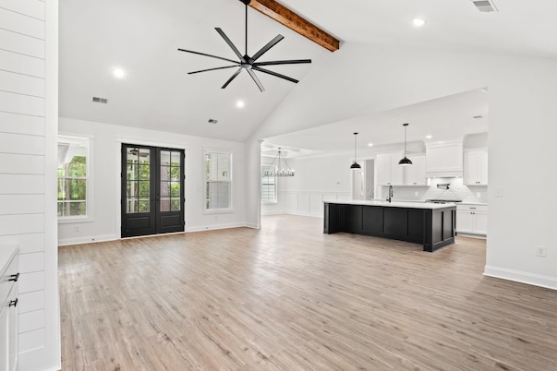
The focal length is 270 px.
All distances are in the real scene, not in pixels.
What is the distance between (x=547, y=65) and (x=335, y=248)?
415cm

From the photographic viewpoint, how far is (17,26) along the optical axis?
1.81m

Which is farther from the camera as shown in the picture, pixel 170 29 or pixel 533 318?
pixel 170 29

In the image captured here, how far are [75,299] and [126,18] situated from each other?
13.4 ft

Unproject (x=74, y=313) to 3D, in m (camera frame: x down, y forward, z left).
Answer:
(1.28, 2.73, 2.04)

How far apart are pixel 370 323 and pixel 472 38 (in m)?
3.55

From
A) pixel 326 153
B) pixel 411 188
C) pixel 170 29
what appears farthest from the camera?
pixel 326 153

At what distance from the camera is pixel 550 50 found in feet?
10.3

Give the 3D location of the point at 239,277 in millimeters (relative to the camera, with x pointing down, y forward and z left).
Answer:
(1285, 3823, 541)

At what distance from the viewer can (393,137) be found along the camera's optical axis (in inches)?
313

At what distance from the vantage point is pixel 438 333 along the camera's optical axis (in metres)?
2.35

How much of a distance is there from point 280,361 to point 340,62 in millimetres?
5547

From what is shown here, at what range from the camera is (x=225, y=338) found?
228 cm

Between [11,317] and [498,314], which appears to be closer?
[11,317]

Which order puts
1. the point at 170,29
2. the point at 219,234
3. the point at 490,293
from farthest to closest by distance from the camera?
the point at 219,234 → the point at 170,29 → the point at 490,293

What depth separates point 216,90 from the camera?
6.43 m

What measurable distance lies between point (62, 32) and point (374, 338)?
233 inches

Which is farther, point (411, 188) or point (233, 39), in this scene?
point (411, 188)

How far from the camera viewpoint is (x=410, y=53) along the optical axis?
4696mm

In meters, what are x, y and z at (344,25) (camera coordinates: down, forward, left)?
(-2.54, 4.39, -1.04)

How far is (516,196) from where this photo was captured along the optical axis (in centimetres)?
370

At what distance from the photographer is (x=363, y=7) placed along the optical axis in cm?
339

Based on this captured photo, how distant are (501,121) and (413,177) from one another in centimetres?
504
